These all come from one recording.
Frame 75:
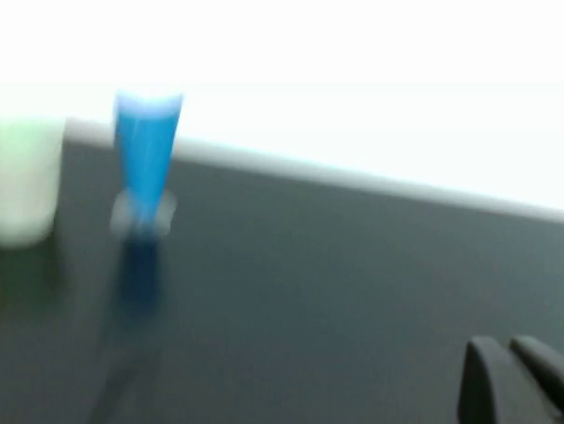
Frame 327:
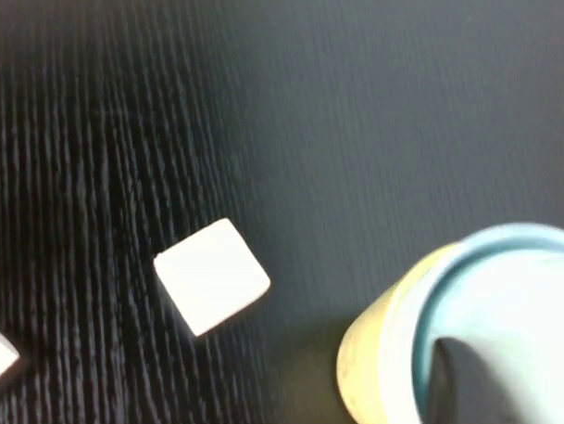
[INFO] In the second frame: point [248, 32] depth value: 12.6 in.
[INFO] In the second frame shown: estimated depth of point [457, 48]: 13.8 in.
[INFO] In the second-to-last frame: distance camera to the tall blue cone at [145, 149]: 17.1 in.
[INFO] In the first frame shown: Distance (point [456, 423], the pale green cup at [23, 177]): 14.5 in.
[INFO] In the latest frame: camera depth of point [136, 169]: 11.1 in.
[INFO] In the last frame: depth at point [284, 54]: 12.7 in.
